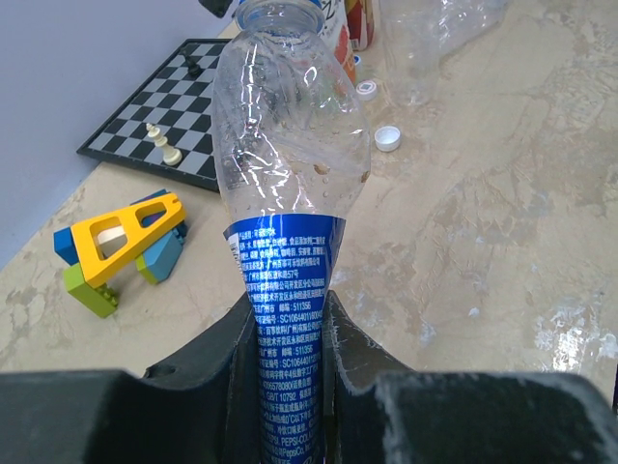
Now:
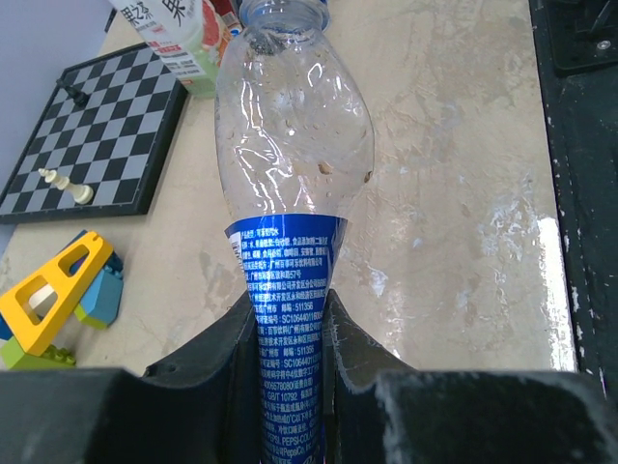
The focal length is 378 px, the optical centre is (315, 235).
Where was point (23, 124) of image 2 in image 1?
[137, 75]
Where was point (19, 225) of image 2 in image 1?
[103, 163]
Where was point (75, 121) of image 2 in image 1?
[183, 88]
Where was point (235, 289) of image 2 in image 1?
hidden
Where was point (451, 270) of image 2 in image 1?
[500, 349]
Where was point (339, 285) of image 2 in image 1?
[387, 325]
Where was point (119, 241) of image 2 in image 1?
[189, 209]
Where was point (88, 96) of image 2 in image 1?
[202, 70]
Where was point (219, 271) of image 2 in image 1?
hidden
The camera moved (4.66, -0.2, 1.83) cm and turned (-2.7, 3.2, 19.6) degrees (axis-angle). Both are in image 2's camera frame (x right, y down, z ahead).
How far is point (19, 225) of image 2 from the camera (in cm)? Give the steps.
Same point in image 1: (103, 163)
Lens distortion: small
Without the rotation = (103, 163) rotated by (2.7, -3.2, -19.6) degrees = (58, 224)
Parallax in x = 58 - 19 = 39 px
Pixels from centre = 58 - 315 = -257 px
Depth = (focal length × move right - pixels from centre × move ahead) / parallax = (378 × 4.66 - (-257) × 1.83) / 39 = (1761.48 - (-470.31)) / 39 = 2231.79 / 39 = 57.2 cm
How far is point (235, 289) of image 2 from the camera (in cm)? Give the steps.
Same point in image 1: hidden, so can't triangulate
Estimated depth ≈ 37.5 cm
